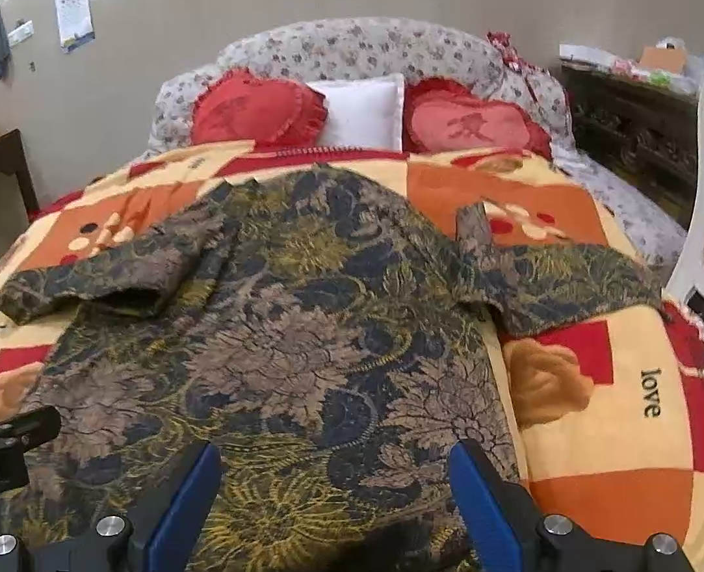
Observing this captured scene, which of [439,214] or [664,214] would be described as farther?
[664,214]

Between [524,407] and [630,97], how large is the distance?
1.18m

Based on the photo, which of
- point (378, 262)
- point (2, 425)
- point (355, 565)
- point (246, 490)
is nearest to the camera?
point (2, 425)

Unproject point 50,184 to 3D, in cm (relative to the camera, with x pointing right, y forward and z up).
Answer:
(-149.5, 155.0, 57.2)

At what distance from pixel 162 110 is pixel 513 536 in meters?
1.38

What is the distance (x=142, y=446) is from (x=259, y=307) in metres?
0.17

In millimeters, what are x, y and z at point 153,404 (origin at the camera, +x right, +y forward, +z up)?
(-157, 277, -90)

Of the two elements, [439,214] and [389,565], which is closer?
[389,565]

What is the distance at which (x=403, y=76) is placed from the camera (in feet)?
3.49

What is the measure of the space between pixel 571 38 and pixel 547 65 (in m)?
0.19

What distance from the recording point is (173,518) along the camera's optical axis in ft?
0.23

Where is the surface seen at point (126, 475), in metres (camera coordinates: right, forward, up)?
(-0.153, 0.216, -0.123)

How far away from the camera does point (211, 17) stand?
1225 mm

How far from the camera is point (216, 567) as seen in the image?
0.527 feet

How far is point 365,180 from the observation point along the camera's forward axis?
0.53 meters

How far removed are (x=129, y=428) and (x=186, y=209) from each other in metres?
0.37

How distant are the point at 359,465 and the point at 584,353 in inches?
10.58

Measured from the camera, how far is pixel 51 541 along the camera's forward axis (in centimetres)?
16.4

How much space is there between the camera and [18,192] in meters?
1.48

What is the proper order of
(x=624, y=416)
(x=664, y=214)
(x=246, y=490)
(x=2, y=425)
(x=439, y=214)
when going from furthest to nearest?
(x=664, y=214), (x=439, y=214), (x=624, y=416), (x=246, y=490), (x=2, y=425)

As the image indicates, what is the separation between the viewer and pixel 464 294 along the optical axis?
362 millimetres

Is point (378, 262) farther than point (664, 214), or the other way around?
point (664, 214)

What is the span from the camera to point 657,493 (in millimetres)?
225
